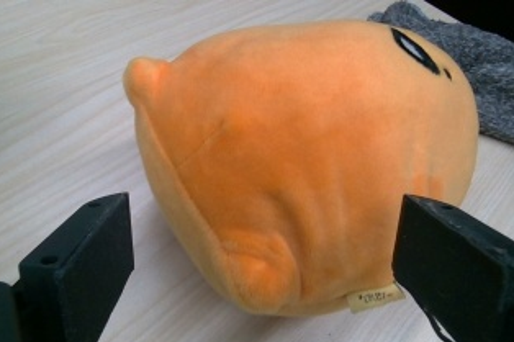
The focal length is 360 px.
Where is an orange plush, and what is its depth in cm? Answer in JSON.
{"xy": [308, 120], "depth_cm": 11.4}
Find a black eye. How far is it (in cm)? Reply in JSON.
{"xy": [411, 48], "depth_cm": 13.2}
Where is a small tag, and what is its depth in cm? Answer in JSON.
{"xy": [369, 298], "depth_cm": 12.7}
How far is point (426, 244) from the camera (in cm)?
8.5
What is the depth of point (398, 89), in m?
0.120
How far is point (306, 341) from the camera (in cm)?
17.1
